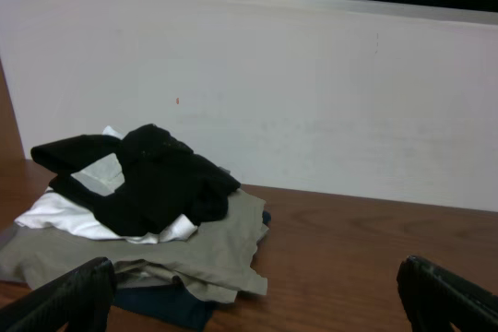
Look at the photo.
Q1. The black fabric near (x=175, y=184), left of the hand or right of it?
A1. Left.

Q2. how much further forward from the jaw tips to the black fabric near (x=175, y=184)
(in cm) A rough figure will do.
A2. Approximately 25 cm.

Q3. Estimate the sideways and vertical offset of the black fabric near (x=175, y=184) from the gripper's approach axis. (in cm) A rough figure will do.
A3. 10 cm left / 11 cm down.

